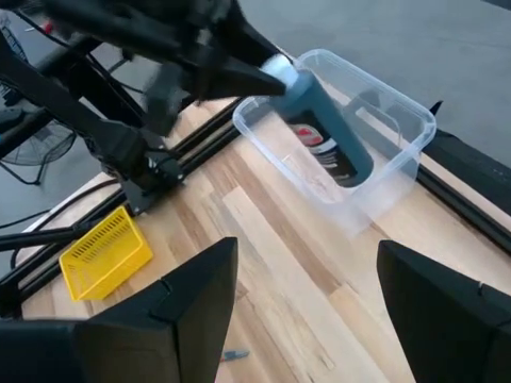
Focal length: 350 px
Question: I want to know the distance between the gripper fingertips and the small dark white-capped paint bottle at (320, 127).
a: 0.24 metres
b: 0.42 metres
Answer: a

